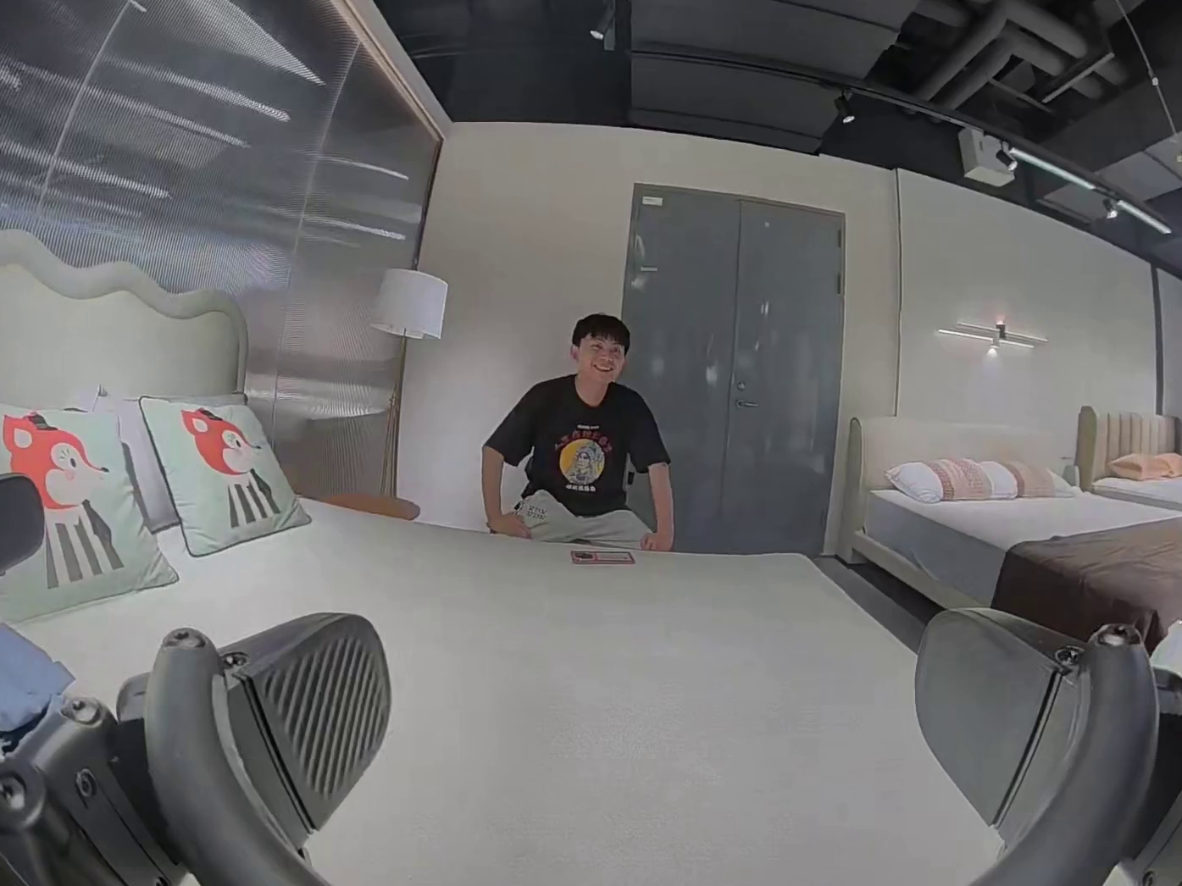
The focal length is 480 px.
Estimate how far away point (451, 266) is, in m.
2.847
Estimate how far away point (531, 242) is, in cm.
289.6
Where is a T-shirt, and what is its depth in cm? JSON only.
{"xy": [575, 445], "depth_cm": 165.4}
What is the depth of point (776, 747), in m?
0.488
